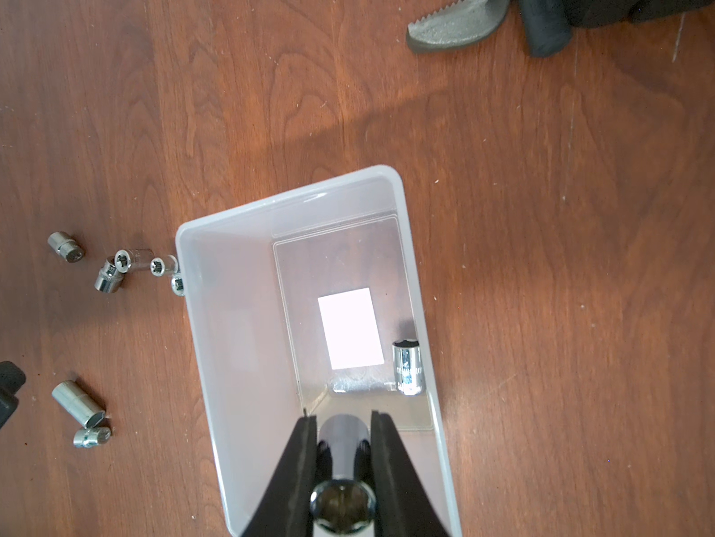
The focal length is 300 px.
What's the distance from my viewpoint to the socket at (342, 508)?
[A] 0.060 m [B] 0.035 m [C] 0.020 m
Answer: [A]
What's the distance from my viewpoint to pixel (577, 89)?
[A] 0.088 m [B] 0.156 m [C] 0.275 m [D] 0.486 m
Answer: [B]
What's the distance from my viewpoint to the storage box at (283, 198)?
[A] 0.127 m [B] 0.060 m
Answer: [A]
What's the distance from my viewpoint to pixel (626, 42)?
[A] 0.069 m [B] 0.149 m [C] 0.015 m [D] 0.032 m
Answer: [B]
